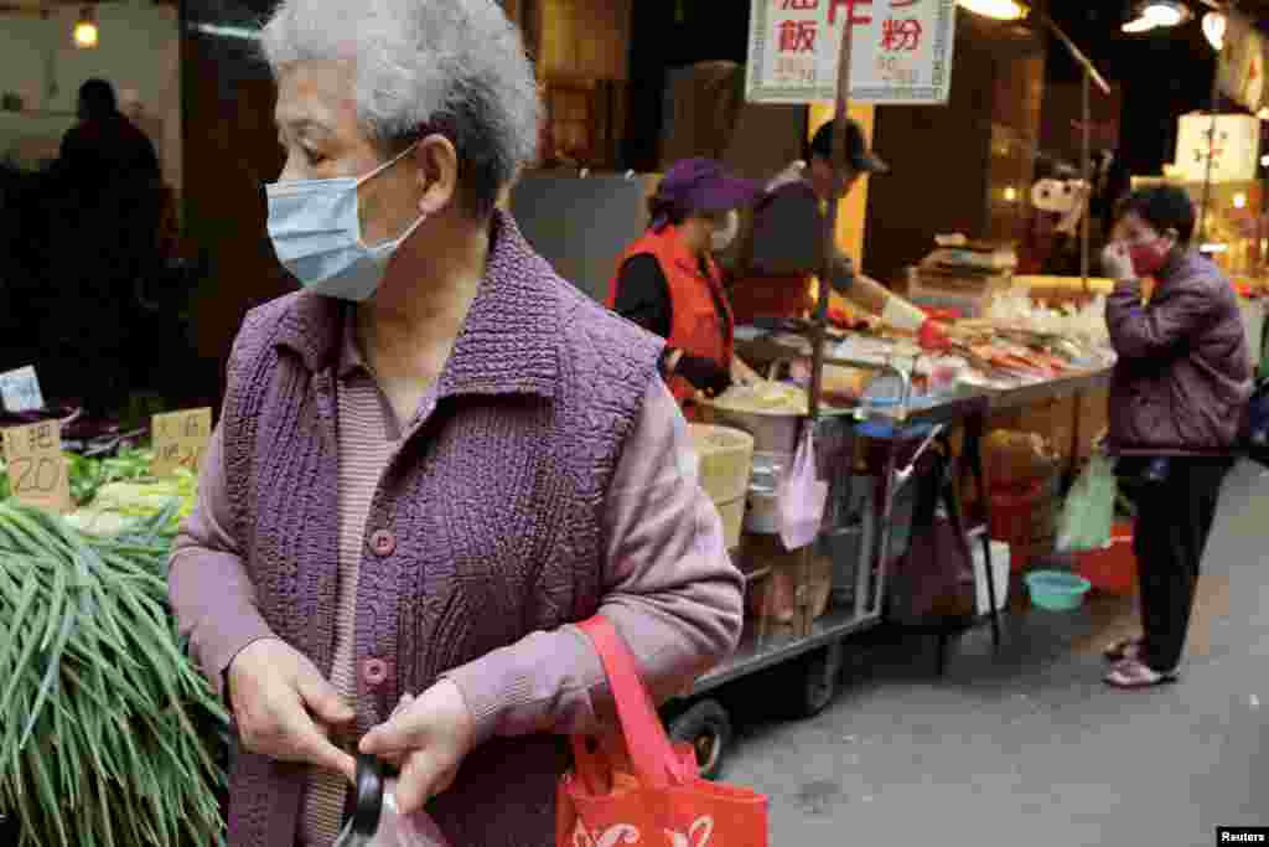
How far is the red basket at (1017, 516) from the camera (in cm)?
739.8
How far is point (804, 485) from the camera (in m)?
4.65
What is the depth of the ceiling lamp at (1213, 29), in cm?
948.4
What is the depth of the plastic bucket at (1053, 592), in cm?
707.4
